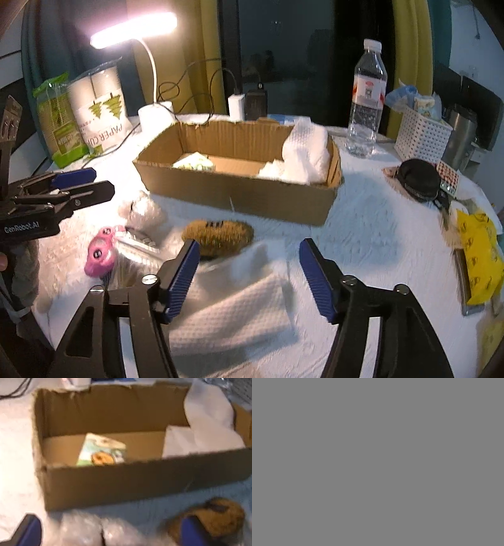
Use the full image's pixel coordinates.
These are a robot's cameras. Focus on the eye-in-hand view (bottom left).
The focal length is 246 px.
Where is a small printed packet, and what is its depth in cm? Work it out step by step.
Location: (100, 449)
Edges: (81, 450), (126, 450)
Span in the image = 126 - 81 = 45 px
Real span: about 4.8 cm
Distance from the camera = focal length * real span / span in the image = 246 * 4.8 / 45 = 26.2 cm
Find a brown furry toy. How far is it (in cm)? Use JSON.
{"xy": [219, 515], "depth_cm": 19.3}
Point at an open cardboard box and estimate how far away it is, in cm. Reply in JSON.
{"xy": [151, 475], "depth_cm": 21.0}
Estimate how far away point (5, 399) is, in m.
0.37
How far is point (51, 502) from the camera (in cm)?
20.9
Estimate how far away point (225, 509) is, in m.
0.20
